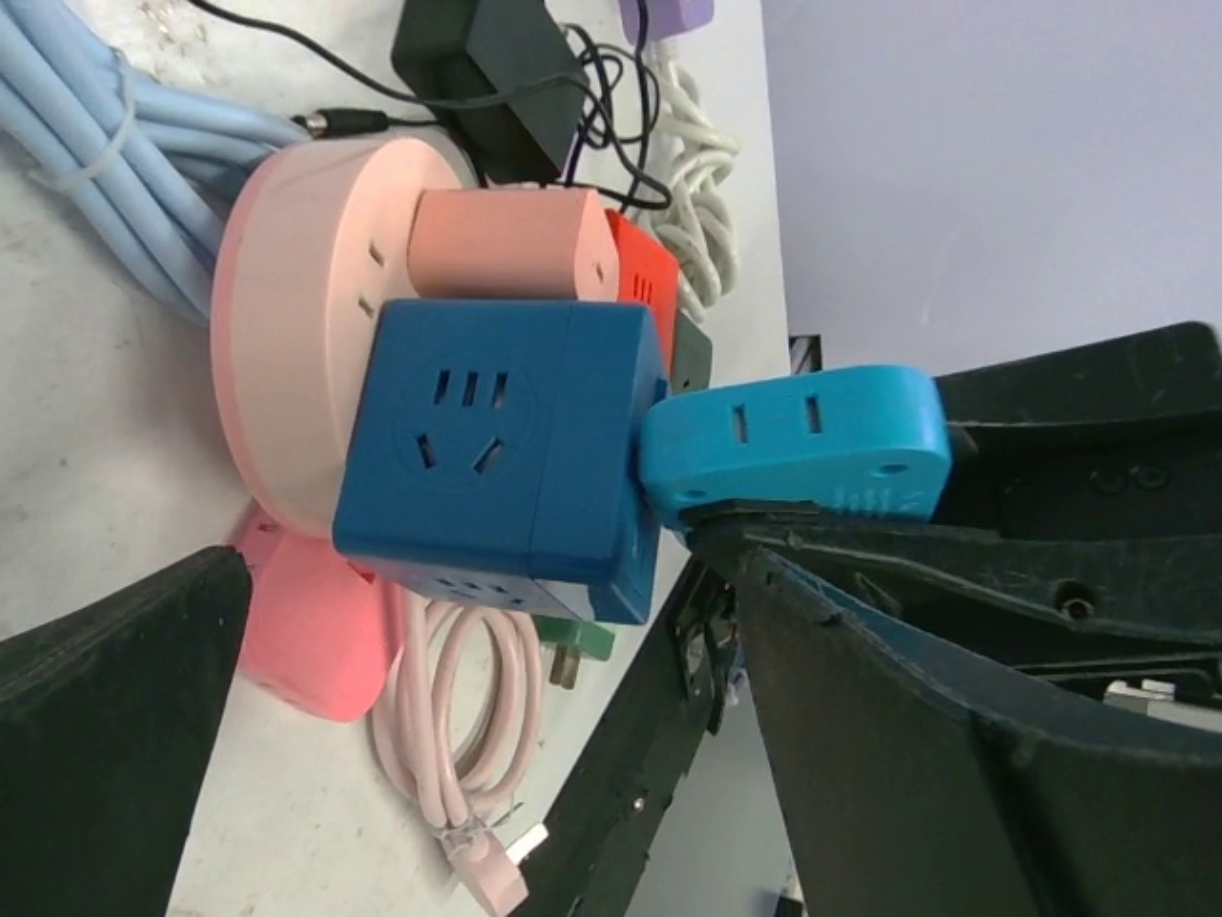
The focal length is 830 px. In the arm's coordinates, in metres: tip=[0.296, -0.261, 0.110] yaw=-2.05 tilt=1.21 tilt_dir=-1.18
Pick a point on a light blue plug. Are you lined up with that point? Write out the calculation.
Light blue plug: at (821, 438)
Spot straight below the gripper: (436, 555)
Offset right in the picture ≈ 0.027 m
Offset up in the picture ≈ 0.023 m
Picture right, in the arm's axes = (cos(yaw), sin(yaw)) = (cos(-2.05), sin(-2.05)) = (-0.461, -0.887)
Picture up, in the arm's axes = (-sin(yaw), cos(yaw)) = (0.887, -0.461)
Move = offset right × picture right + offset up × picture up = 0.027 × (-0.461, -0.887) + 0.023 × (0.887, -0.461) = (0.008, -0.035) m
Target = tip + move = (0.296, -0.261) + (0.008, -0.035) = (0.304, -0.296) m
Length of the move = √(0.008² + (-0.035)²) = 0.036 m
Lined up (within 0.02 m)? 0.036 ≥ 0.02, so no
